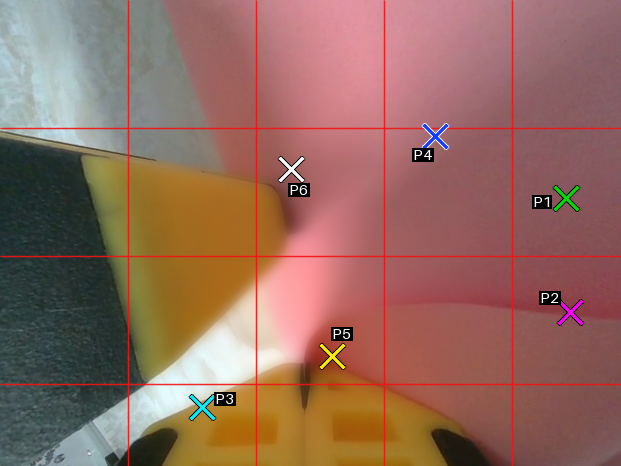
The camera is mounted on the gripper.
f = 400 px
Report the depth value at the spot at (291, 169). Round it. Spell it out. Three inches
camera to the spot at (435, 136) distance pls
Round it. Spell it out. Two inches
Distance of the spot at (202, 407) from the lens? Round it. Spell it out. Three inches
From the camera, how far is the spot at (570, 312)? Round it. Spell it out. Two inches
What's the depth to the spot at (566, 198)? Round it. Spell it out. Two inches
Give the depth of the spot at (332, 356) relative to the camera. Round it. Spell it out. Four inches
